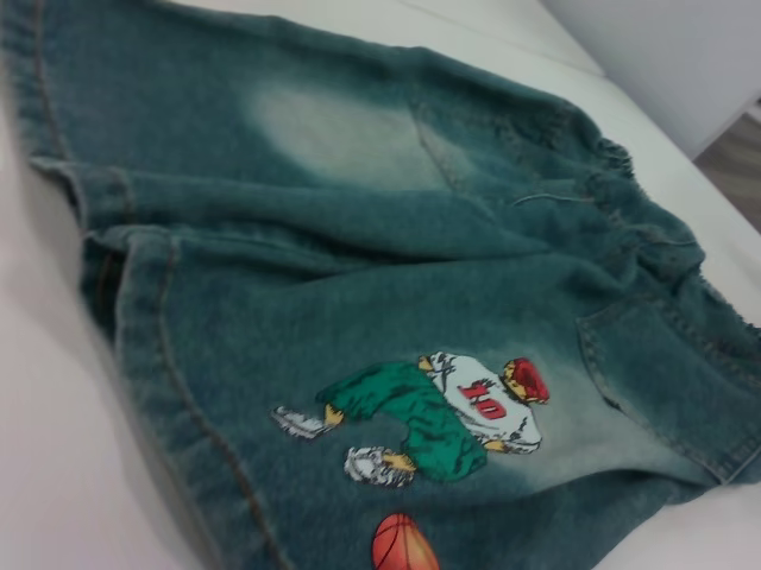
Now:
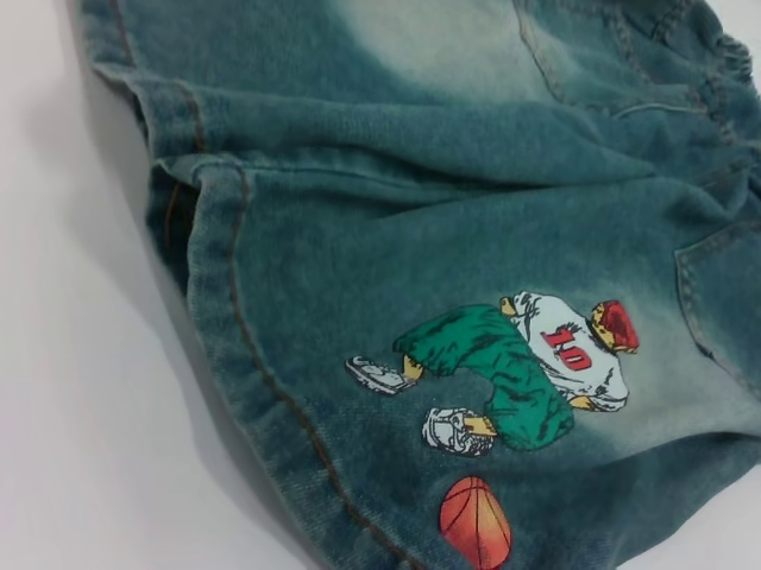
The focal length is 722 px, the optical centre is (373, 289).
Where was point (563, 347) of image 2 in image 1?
[478, 399]
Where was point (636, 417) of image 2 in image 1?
[549, 456]
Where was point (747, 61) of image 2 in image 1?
[627, 160]
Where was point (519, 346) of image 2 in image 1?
[434, 395]
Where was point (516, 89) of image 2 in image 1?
[420, 184]
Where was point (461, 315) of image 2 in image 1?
[380, 369]
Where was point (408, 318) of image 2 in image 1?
[330, 373]
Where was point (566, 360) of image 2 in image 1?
[482, 410]
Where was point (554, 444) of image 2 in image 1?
[470, 477]
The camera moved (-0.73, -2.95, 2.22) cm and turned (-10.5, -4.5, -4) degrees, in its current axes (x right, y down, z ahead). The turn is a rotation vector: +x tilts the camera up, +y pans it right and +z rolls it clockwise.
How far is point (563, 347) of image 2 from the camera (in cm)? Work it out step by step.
Match in image 1: (478, 399)
Lens distortion: small
Without the rotation = (478, 399) rotated by (10.5, 4.5, 4) degrees = (532, 276)
Disparity in y = 276 - 347 = -71 px
Pixels from centre = 276 - 289 = -13 px
Depth = (focal length * move down - pixels from centre * move ahead) / disparity = (722 * (-2.95) - (-13) * 2.22) / (-71) = (-2129.9 - (-28.86)) / (-71) = -2101.04 / (-71) = 29.6 cm
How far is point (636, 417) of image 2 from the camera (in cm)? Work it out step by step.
Match in image 1: (549, 456)
Lens distortion: small
Without the rotation = (549, 456) rotated by (10.5, 4.5, 4) degrees = (597, 337)
Disparity in y = 337 - 417 = -80 px
Pixels from centre = 337 - 289 = 48 px
Depth = (focal length * move down - pixels from centre * move ahead) / disparity = (722 * (-2.95) - 48 * 2.22) / (-80) = (-2129.9 - 106.56) / (-80) = -2236.46 / (-80) = 28.0 cm
